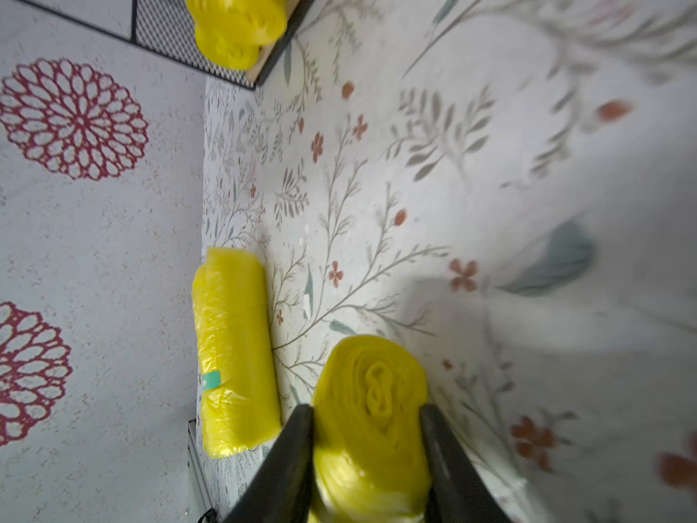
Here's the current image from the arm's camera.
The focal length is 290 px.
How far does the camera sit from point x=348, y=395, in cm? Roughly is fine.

8 cm

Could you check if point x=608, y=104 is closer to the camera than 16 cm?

yes

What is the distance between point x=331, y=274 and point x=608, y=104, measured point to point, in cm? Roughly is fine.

14 cm

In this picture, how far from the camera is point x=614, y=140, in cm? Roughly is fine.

7 cm

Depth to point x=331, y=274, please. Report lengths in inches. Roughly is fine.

7 in

